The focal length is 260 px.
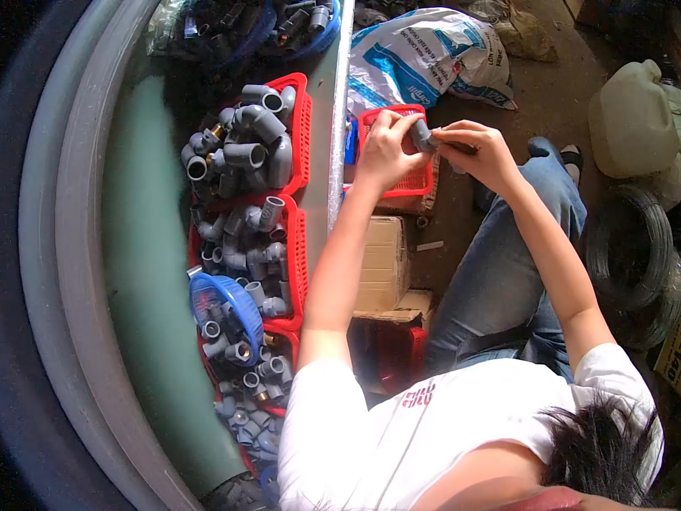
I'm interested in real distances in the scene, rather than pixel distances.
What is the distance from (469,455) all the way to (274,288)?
367mm

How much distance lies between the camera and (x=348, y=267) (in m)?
0.367

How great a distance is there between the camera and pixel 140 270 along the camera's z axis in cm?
42.8

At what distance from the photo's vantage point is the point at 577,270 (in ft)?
0.805

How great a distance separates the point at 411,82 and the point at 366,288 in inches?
28.13

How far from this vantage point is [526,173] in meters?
0.312

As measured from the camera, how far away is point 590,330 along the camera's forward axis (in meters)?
0.213

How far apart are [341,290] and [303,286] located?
8.3 cm

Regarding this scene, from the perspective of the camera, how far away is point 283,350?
0.443 metres

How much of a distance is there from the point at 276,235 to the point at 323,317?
0.466ft

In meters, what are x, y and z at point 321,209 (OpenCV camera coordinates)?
(-0.031, -0.075, 0.422)

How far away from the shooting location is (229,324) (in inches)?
15.88

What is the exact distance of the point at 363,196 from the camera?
35.8 cm

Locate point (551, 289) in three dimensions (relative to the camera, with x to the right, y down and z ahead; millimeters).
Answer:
(299, 48, 281)

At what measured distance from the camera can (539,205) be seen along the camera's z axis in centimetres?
27.3

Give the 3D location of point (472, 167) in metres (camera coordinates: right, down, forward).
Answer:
(0.175, -0.121, 0.306)

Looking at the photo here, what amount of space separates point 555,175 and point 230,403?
755 millimetres
